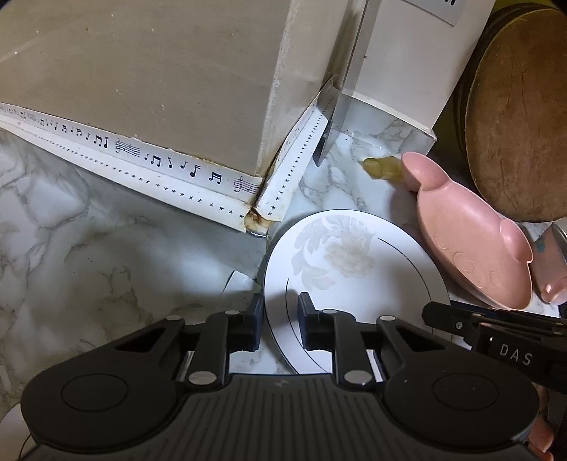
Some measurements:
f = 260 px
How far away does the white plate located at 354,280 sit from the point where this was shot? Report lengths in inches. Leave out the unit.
8.0
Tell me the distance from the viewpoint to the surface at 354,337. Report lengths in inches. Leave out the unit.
3.2
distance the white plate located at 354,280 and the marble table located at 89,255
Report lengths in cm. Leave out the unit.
21.2
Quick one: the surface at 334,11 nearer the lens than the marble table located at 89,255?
Yes
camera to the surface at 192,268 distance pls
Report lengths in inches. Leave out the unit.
7.2
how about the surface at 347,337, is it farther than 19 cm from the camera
No
